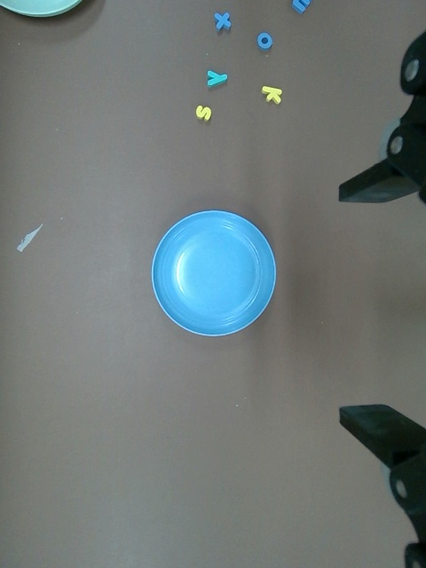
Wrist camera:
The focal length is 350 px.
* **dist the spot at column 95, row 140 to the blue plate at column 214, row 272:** 11.1 in
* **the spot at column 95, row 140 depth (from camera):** 21.3 in
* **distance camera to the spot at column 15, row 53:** 20.7 in
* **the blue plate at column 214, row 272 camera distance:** 22.1 in
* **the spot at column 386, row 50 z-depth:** 23.4 in
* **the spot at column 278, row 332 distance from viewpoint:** 23.0 in
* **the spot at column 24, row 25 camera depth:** 20.7 in
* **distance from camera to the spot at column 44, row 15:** 20.3 in
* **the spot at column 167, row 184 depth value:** 21.9 in
